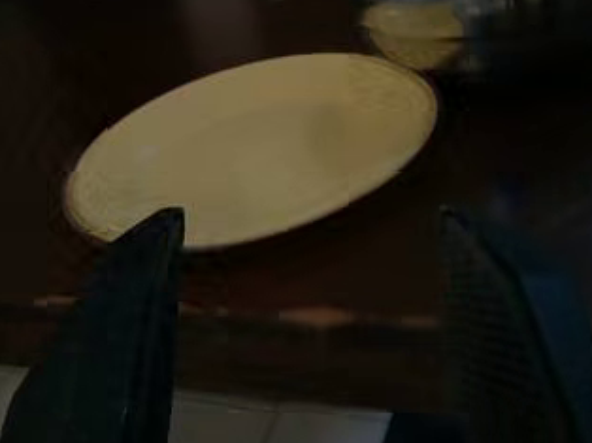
How much distance separates the camera from the plate located at (x=259, y=149) in m? Leave out the unit.
=> 0.412
Is pixel (x=240, y=310) more distant from the camera than 0.2 m? (Y/N)
=> Y
How far is pixel (x=132, y=319) located from the plate located at (x=259, y=149) in m? Leave out the unit.
=> 0.337
How far off is pixel (x=121, y=442) from whoever took this picture in m? Leave out the unit.
=> 0.067
Which is closer: pixel (x=132, y=319), pixel (x=321, y=196)?
=> pixel (x=132, y=319)
Need to know the nearer one: pixel (x=134, y=296) or pixel (x=257, y=379).
=> pixel (x=134, y=296)
Distance, pixel (x=257, y=379) to pixel (x=240, y=310) in m? Leave out the unit.
=> 0.033
Where along the depth axis is pixel (x=153, y=114), counting from the camera in m? Leave out the unit.
=> 0.472
